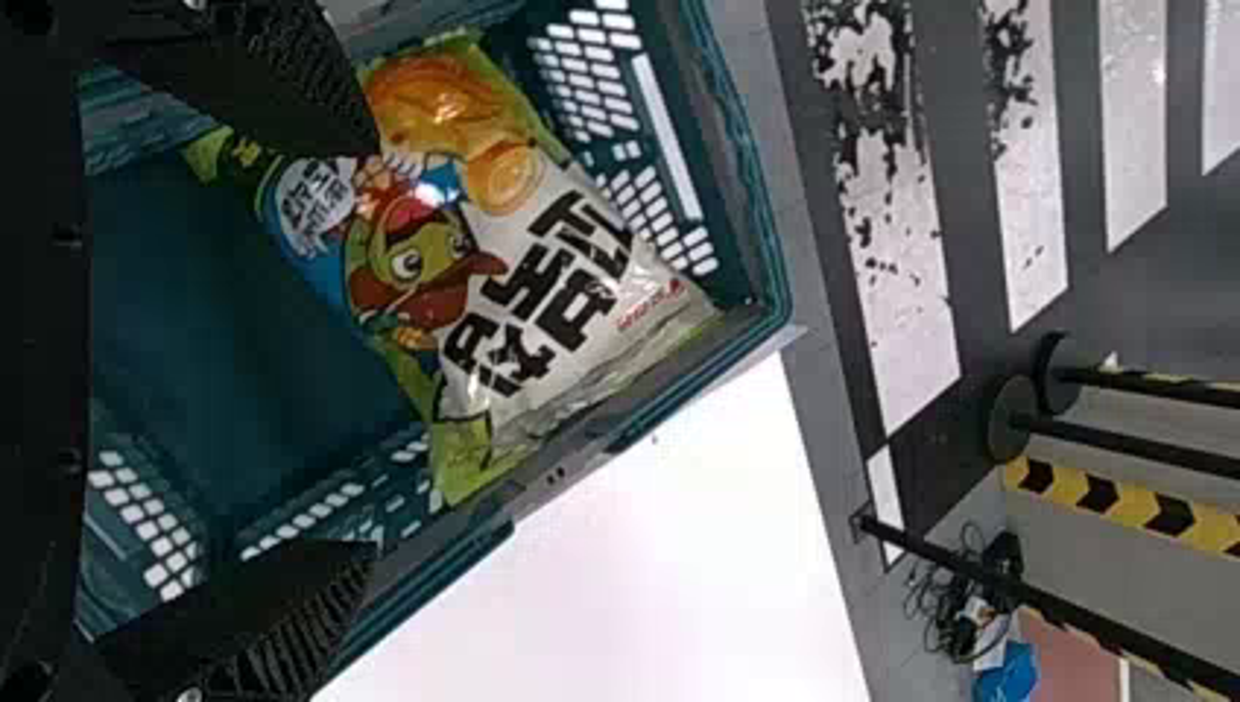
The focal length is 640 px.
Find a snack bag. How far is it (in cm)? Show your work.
Position in the image: (457, 241)
Edge pixels: (346, 314), (564, 147)
Apparent size = √((564 − 346)² + (314 − 147)²) = 275 px
True size ≈ 13.5 cm
Depth = focal length × true size / apparent size = 640 × 13.5 / 275 = 31.4 cm
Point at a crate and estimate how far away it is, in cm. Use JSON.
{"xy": [261, 446], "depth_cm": 34.5}
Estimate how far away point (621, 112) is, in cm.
34.1
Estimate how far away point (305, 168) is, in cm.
28.8
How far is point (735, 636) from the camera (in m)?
0.570
